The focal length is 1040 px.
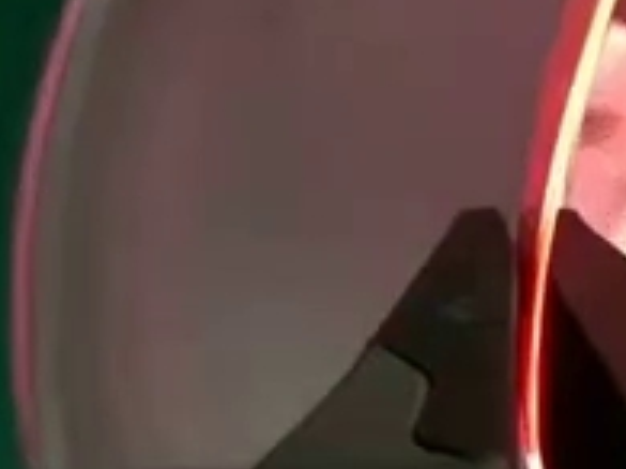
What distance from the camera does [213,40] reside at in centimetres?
14.5

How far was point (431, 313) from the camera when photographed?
0.262 feet

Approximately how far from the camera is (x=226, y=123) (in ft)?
0.491

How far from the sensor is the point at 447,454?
61 mm

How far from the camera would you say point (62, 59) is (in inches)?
5.13

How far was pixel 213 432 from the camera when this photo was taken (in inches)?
6.25

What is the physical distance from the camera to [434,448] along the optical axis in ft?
0.203

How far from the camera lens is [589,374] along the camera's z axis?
0.249ft
